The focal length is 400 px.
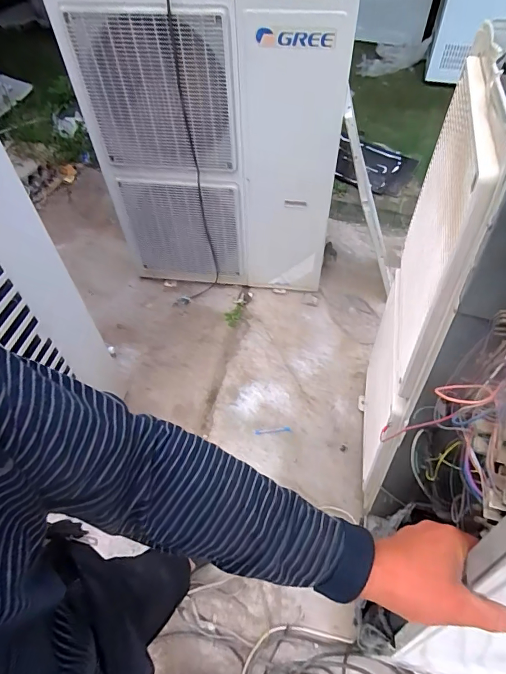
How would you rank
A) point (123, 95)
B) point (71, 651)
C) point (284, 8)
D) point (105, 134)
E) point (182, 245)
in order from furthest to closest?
point (182, 245)
point (105, 134)
point (123, 95)
point (284, 8)
point (71, 651)

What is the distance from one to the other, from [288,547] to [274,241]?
161.1cm

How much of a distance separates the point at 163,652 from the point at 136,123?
5.827 ft

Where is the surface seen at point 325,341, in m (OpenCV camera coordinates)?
(0.342, 0.015, 1.873)

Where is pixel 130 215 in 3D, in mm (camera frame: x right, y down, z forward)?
(-598, -602, 1911)

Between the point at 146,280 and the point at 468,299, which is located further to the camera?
the point at 146,280

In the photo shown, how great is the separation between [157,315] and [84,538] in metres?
1.596

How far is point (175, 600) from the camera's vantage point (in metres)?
0.834

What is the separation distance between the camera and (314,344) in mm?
1874

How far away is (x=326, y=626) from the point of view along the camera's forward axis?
1.248 meters

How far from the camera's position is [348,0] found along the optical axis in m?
1.118

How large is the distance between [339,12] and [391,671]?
1.915 meters

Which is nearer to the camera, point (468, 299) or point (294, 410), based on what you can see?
point (468, 299)

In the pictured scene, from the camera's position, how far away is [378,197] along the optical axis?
2.689 meters

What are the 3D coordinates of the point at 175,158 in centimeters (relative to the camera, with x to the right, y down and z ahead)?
(-31.5, -73.1, 157.0)

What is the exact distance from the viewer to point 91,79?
54.80 inches

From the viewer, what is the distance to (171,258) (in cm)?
204.0

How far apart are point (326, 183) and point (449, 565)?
146.7cm

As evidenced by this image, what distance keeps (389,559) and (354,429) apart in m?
1.249

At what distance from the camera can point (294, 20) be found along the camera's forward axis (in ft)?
3.822

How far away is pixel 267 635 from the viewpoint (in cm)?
122.3

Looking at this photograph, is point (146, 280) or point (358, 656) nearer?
point (358, 656)

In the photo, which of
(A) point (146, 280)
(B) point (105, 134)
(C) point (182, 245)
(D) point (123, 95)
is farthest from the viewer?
(A) point (146, 280)
